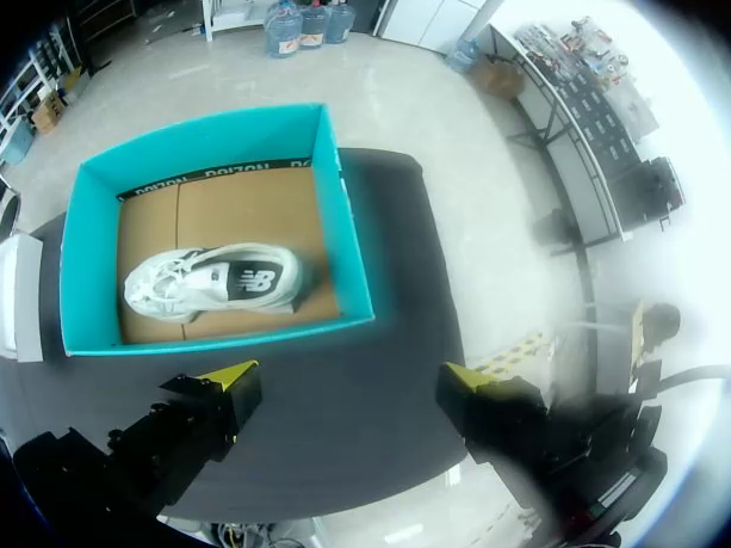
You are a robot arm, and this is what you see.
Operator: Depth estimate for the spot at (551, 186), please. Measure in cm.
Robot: about 191.6 cm
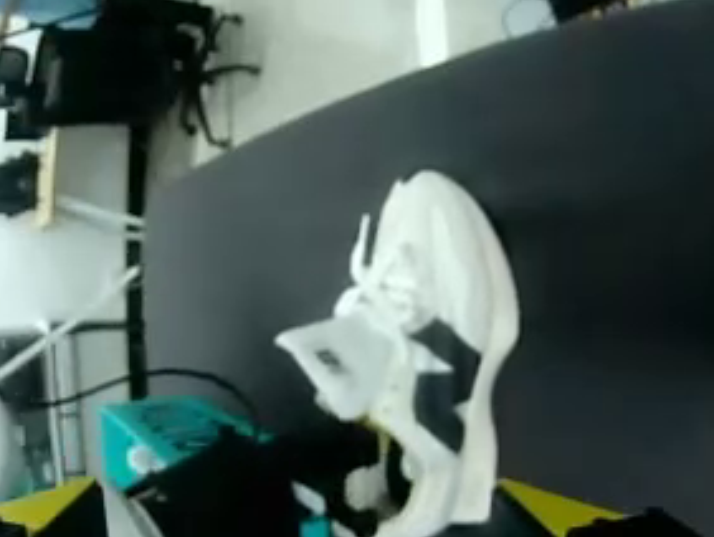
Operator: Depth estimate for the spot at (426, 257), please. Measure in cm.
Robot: about 38.6 cm
